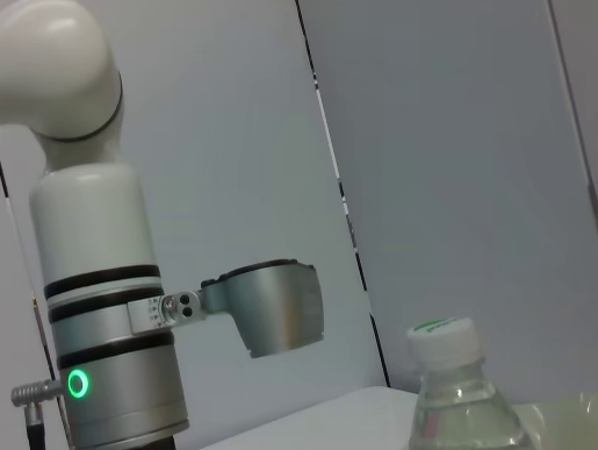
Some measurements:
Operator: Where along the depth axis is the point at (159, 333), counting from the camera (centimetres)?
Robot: 35.9 centimetres
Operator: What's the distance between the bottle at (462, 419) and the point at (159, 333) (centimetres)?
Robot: 15.4 centimetres
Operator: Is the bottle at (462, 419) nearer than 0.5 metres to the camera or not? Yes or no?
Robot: yes
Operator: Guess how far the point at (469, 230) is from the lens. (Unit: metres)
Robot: 0.714 metres
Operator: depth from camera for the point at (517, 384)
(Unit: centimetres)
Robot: 70.3 centimetres
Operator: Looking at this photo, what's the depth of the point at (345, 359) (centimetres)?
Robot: 91.8 centimetres
